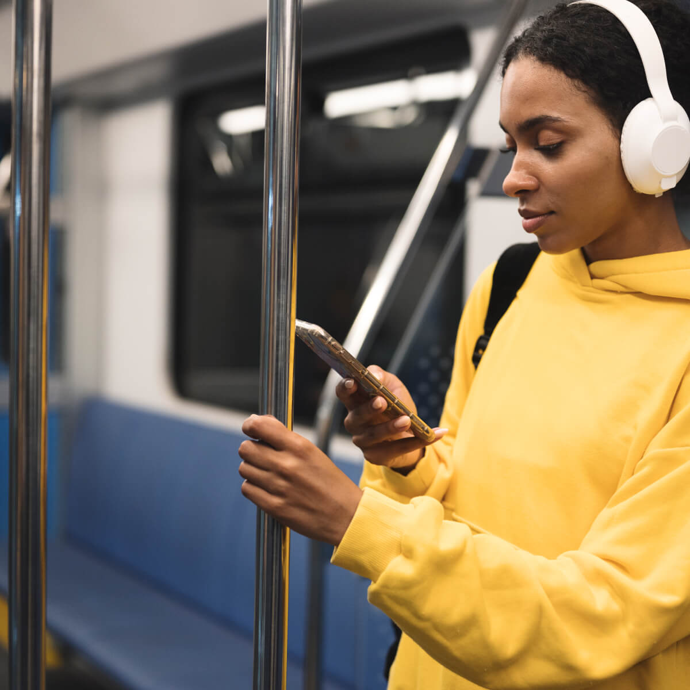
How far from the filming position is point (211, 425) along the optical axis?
338cm

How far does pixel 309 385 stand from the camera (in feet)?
15.2

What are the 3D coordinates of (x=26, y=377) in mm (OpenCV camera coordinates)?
(-343, 35, 907)

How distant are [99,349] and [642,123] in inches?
158

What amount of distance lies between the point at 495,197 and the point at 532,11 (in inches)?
14.3

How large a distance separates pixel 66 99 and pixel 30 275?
3.83 m

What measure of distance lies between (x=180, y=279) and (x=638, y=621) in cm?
372

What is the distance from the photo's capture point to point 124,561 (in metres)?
3.80

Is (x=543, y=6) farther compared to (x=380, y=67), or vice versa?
(x=380, y=67)

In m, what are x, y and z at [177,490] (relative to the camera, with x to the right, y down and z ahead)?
(-0.68, 0.59, 3.43)

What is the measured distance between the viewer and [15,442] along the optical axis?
3.00ft

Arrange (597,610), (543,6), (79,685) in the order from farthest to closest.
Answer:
1. (79,685)
2. (543,6)
3. (597,610)

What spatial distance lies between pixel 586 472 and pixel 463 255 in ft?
5.13

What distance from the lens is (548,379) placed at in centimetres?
89

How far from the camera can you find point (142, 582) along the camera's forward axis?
3518 mm

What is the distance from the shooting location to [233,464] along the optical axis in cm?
311

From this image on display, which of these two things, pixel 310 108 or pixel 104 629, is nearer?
pixel 104 629

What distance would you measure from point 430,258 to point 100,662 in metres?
2.30

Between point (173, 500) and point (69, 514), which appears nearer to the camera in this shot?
point (173, 500)

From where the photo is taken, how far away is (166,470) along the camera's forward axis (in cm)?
351

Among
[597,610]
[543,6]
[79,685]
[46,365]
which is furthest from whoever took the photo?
[79,685]

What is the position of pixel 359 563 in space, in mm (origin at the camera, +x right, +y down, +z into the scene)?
(12, 179, 691)

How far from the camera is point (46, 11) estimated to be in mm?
899
